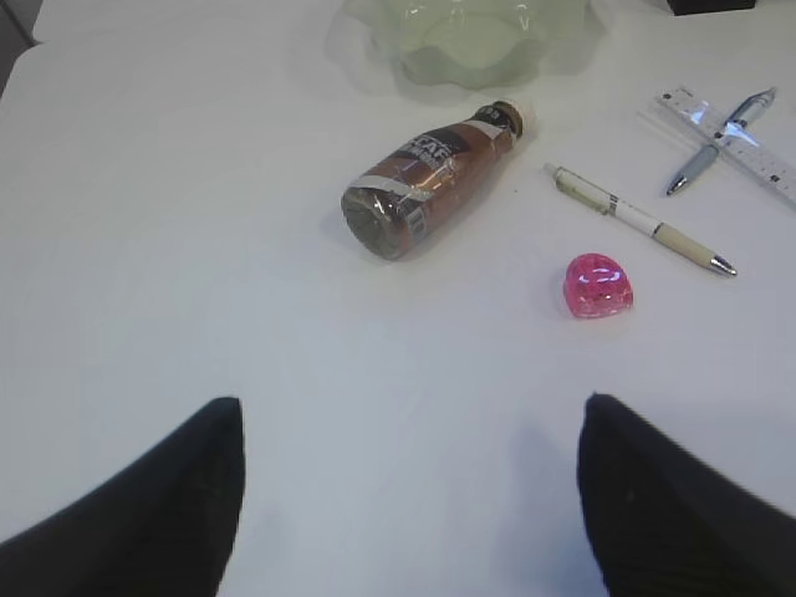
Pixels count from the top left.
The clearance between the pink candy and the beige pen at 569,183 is 4 centimetres.
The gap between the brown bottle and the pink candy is 8 centimetres.
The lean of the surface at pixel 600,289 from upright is 80°.
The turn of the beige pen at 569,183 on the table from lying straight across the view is 46°.
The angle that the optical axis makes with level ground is 55°.
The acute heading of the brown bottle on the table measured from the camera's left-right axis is 39°.
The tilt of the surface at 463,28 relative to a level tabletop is 1°.
